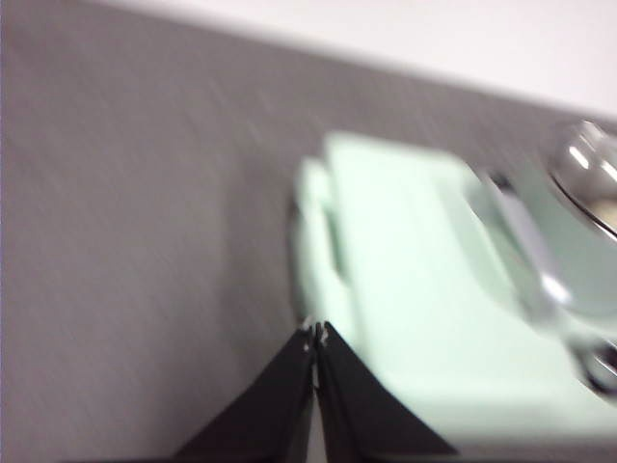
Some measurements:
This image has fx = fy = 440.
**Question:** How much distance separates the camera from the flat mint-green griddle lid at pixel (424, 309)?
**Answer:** 31.0 cm

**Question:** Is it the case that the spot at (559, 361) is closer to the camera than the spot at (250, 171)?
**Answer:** Yes

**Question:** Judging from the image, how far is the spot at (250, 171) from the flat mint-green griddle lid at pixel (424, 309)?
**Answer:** 27.7 cm

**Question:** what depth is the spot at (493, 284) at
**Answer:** 34.0 cm

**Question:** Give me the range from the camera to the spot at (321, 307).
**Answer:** 30.7 cm

